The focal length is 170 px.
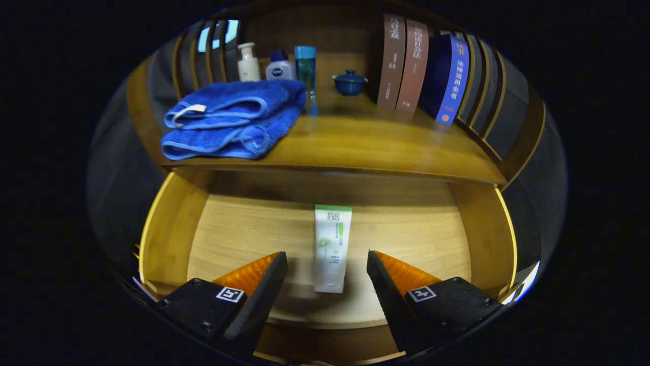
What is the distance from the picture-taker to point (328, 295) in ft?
0.558

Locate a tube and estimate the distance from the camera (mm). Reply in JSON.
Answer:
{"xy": [331, 246], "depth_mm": 209}

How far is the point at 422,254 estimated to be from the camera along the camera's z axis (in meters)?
0.203

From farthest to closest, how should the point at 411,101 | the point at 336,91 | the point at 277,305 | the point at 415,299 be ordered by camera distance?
the point at 336,91, the point at 411,101, the point at 277,305, the point at 415,299

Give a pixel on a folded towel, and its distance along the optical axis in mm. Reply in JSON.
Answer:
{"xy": [233, 119], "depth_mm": 134}

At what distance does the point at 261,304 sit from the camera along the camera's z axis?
68 millimetres

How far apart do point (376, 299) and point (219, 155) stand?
27.4 centimetres

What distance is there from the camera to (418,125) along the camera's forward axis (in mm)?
218

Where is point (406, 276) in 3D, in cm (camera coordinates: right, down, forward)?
(5.3, 6.7, 8.9)

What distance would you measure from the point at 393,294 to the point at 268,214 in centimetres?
21.8

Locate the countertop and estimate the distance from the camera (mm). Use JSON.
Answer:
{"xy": [365, 147], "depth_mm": 168}

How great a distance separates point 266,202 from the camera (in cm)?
25.9

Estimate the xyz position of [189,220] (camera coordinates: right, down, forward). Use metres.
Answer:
(-0.235, 0.060, 0.202)

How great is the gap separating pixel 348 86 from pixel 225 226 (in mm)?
367

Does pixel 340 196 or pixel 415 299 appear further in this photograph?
pixel 340 196

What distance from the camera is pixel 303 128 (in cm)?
19.3

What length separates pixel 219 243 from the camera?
20.7 cm

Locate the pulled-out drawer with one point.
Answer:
(172, 223)

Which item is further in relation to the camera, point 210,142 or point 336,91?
point 336,91

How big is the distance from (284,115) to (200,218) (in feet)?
0.812

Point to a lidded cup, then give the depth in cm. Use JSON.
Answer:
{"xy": [349, 82], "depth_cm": 25.4}

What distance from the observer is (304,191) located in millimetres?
275
